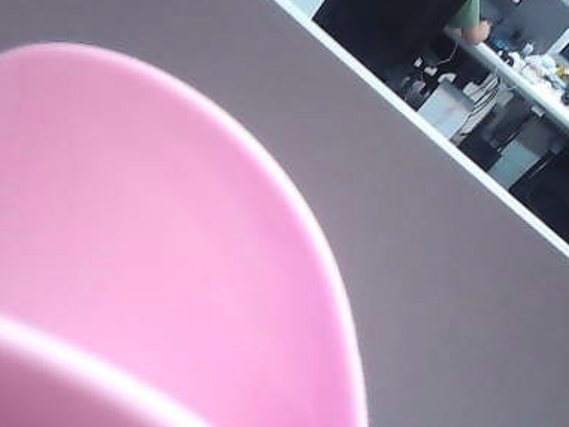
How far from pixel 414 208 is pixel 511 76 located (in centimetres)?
294.8

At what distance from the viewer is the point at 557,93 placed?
3.530m

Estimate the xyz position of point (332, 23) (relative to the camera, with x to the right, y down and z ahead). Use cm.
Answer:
(19.8, -78.4, 283.2)

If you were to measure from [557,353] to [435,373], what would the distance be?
0.096 meters

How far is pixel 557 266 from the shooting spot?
0.469 meters

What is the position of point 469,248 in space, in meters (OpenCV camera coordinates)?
(0.135, 0.026, 0.489)

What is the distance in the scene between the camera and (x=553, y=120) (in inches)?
125.96

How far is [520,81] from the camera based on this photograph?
3.200 m

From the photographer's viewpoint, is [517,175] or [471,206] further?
[517,175]

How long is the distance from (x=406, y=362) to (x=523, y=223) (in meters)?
0.151

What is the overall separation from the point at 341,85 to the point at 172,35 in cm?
13.6

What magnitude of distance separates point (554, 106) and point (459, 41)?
1.872ft

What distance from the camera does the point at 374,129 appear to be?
0.486 m

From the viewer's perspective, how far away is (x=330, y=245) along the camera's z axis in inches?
20.89

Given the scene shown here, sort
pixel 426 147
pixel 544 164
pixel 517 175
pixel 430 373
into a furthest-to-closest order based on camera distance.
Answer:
pixel 517 175, pixel 544 164, pixel 430 373, pixel 426 147

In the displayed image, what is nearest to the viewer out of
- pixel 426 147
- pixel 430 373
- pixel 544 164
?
pixel 426 147

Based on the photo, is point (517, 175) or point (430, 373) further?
point (517, 175)

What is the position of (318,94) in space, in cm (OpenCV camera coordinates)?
(2.5, -8.6, 49.3)

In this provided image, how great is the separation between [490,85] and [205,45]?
325.3cm

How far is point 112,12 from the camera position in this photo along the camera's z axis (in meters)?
0.531

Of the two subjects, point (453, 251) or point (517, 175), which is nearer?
point (453, 251)

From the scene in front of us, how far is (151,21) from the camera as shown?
522 millimetres

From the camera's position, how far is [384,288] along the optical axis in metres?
0.526
